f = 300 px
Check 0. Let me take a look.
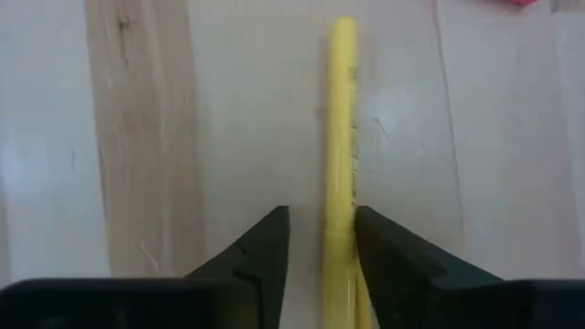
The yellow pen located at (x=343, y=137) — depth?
Roughly 94 millimeters

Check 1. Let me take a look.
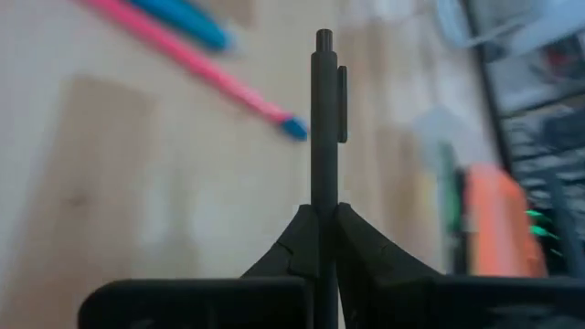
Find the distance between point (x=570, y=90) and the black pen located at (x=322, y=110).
Roughly 4078 millimeters

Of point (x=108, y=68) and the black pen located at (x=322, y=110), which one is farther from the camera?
Point (x=108, y=68)

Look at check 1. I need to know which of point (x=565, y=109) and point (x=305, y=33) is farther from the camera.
Point (x=565, y=109)

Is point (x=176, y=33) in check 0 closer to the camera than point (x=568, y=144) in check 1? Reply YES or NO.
YES

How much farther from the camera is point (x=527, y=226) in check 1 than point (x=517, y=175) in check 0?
309 millimeters

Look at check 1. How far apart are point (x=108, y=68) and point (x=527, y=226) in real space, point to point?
Roughly 515 millimeters

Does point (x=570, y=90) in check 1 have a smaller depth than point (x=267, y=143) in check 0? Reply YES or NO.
NO

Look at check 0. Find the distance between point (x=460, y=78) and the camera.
Roughly 103 millimeters

